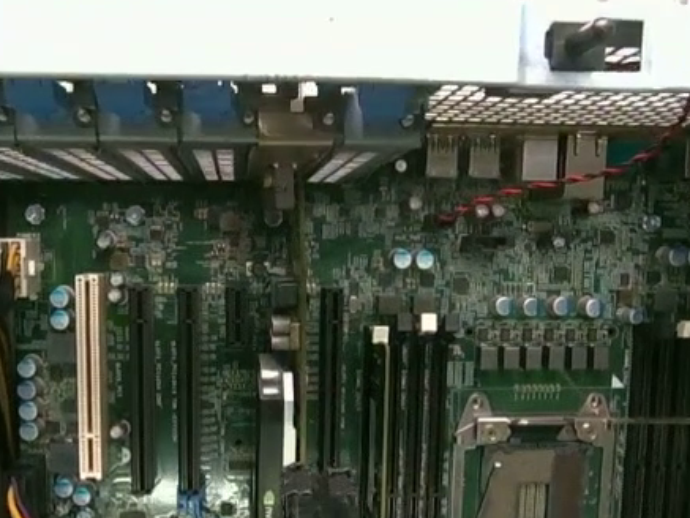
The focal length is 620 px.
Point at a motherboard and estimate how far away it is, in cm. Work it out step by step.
Position in the image: (381, 341)
Endpoints: (18, 364), (632, 362)
Apparent size = sqrt((632 - 18)^2 + (364 - 362)^2) = 614 px
Real size ≈ 27.5 cm
Depth = focal length * real size / apparent size = 620 * 27.5 / 614 = 27.8 cm
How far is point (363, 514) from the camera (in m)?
0.279
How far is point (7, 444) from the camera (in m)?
0.265
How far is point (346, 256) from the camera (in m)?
0.273
